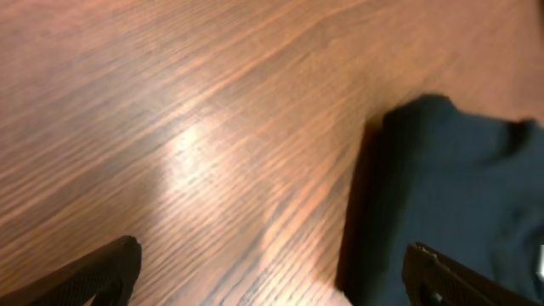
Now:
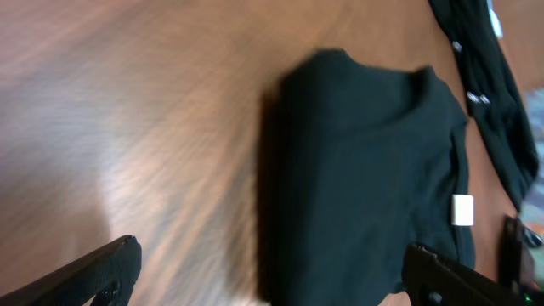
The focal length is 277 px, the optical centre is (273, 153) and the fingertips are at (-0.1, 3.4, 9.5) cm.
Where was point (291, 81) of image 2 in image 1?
[396, 116]
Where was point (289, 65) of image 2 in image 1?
[393, 101]
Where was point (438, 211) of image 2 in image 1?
[522, 257]
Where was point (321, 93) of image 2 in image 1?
[422, 130]
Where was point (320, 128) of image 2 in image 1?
[415, 159]
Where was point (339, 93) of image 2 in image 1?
[438, 132]
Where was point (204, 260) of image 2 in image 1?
[302, 243]
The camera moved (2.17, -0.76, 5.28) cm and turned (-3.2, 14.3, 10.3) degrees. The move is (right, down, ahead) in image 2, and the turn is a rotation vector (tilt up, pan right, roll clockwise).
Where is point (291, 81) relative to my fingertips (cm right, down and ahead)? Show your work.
Match in image 1: (396, 116)
Lens distortion: small
Corrected for the turn = (396, 116) rotated by (3.2, -14.3, -10.3) degrees = (312, 89)
Disparity in x = 312 - 291 = 21 px
Pixels from centre = 312 - 273 = 39 px
Depth = (focal length × move right - pixels from centre × move ahead) / disparity = (277 × 2.17 - 39 × 5.28) / 21 = (601.09 - 205.92) / 21 = 395.17 / 21 = 18.8 cm
Right of the camera = (x - centre x) × depth / focal length = (291 - 273) × 18.8 / 277 = 1.2 cm
Down from the camera = (y - centre y) × depth / focal length = (81 - 153) × 18.8 / 277 = -4.9 cm
From the fingertips = (right, down, depth) - fingertips = (1.2, -4.9, 18.8) - (-0.1, 3.4, 9.5) = (1.3, -8.3, 9.3) cm
Between the fingers? no
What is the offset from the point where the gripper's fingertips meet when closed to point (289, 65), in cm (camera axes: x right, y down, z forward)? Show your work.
Match in image 1: (393, 101)
Lens distortion: small
Corrected for the turn = (393, 101) rotated by (3.2, -14.3, -10.3) degrees = (307, 75)
Disparity in x = 307 - 289 = 18 px
Pixels from centre = 307 - 273 = 34 px
Depth = (focal length × move right - pixels from centre × move ahead) / disparity = (277 × 2.17 - 34 × 5.28) / 18 = (601.09 - 179.52) / 18 = 421.57 / 18 = 23.4 cm
Right of the camera = (x - centre x) × depth / focal length = (289 - 273) × 23.4 / 277 = 1.4 cm
Down from the camera = (y - centre y) × depth / focal length = (65 - 153) × 23.4 / 277 = -7.4 cm
From the fingertips = (right, down, depth) - fingertips = (1.4, -7.4, 23.4) - (-0.1, 3.4, 9.5) = (1.5, -10.8, 13.9) cm
Between the fingers? no
